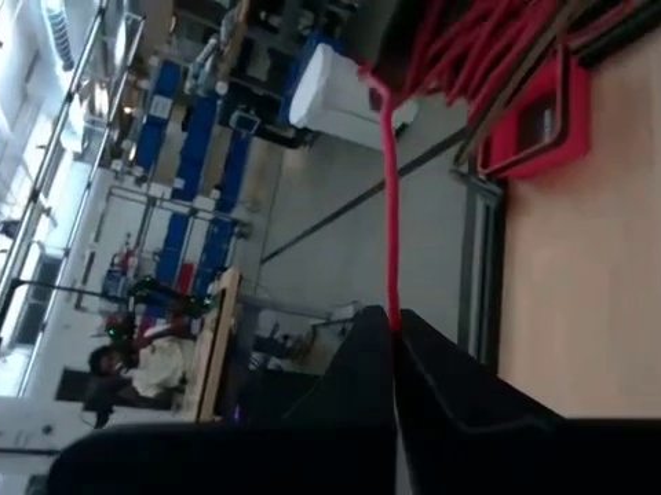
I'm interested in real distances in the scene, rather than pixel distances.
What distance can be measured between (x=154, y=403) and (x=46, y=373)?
1559 millimetres

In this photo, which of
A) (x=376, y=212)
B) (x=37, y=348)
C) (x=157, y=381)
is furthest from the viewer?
(x=37, y=348)

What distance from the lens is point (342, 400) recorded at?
62mm

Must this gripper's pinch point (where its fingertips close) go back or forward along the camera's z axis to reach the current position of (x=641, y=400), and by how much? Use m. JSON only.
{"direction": "forward", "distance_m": 0.208}

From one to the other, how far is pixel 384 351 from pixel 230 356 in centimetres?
246.9

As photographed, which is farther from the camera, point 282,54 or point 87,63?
point 87,63

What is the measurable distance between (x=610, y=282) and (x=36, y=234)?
5.45 metres

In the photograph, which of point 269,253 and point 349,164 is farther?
point 269,253

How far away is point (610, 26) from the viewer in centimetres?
40.6

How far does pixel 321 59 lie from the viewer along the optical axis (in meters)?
2.29

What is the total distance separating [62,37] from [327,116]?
3898mm

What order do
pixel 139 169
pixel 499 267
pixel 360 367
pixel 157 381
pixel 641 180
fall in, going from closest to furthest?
pixel 360 367
pixel 641 180
pixel 499 267
pixel 157 381
pixel 139 169

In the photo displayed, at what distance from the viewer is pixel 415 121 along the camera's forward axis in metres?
2.54

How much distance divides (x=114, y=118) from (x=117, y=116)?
43mm

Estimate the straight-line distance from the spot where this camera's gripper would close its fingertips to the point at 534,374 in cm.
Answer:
36.7

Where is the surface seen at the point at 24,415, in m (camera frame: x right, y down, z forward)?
(-2.575, 1.424, 3.888)

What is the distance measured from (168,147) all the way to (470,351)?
5.02 m

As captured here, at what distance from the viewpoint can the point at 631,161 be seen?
1.220 feet

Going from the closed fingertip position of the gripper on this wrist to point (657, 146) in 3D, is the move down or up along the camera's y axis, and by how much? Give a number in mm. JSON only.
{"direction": "up", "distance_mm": 105}

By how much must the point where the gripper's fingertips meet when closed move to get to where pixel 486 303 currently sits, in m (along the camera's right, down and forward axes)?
(0.154, 0.041, 0.369)

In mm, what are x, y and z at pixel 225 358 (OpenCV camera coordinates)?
(-553, 587, 2393)

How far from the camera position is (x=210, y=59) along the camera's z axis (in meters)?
3.66

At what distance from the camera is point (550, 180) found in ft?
1.49

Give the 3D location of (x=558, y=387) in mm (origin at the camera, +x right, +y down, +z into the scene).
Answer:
(205, 126, 385)

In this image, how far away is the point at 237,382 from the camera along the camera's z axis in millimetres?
2386

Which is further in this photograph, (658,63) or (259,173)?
(259,173)

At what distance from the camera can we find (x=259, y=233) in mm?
5250
